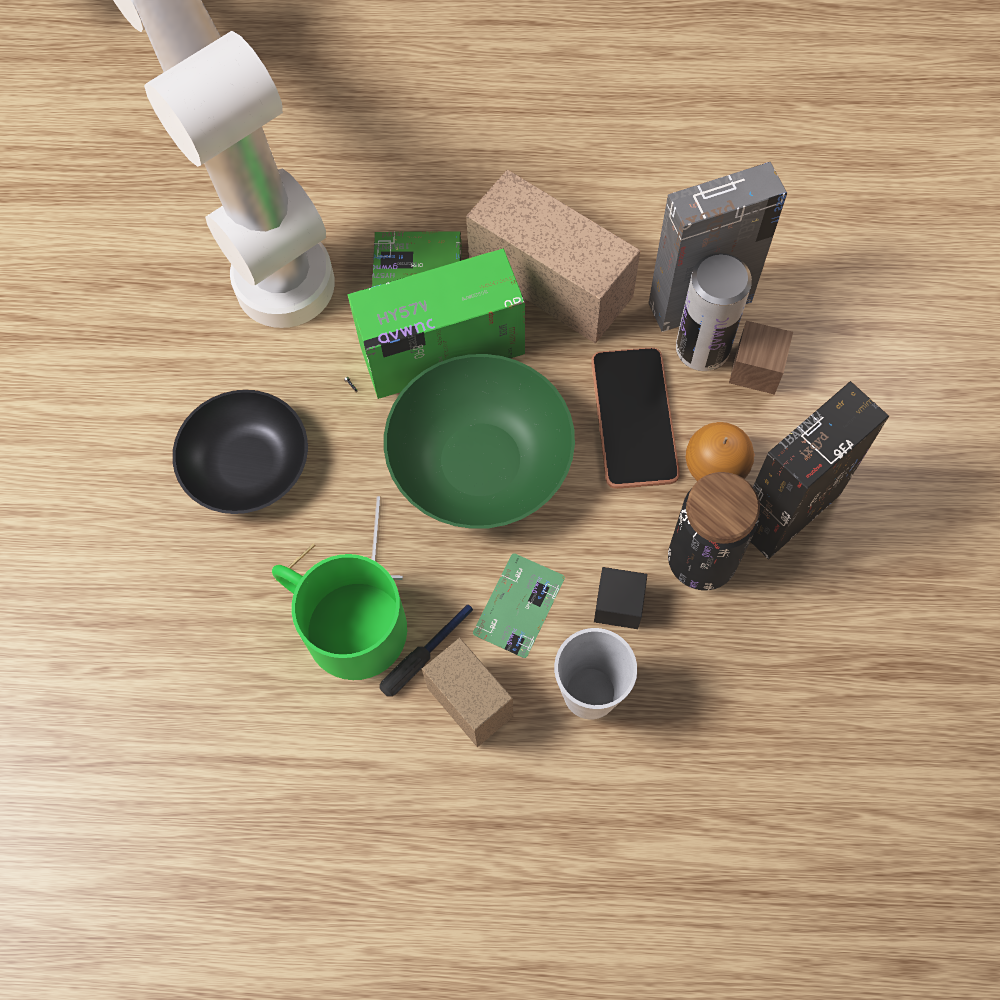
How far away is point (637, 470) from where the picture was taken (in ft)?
3.917

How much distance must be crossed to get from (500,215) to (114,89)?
0.482 meters

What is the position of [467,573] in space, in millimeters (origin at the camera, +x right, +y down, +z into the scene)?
(-30, 67, 1168)

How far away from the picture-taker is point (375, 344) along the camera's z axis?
114.3cm

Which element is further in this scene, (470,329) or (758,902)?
(470,329)

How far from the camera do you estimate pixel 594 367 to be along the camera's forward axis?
4.051 ft

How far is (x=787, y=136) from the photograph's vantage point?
4.398ft

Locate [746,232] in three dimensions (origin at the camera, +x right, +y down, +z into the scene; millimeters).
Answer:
(219, -238, 1134)

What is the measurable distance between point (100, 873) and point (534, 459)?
52.6 centimetres

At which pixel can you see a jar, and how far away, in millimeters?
[713, 530], 1033 millimeters

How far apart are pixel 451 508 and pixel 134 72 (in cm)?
62.6

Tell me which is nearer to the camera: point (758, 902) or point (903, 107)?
point (758, 902)

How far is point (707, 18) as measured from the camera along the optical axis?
1.400 meters

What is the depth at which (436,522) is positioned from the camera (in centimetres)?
118.7

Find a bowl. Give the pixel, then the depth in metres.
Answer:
(240, 451), 1.212 metres

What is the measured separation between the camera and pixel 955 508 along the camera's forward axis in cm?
118.4

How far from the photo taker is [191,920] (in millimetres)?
1060

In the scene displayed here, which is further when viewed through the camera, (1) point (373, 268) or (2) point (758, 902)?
(1) point (373, 268)

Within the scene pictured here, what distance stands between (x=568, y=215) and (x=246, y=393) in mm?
348
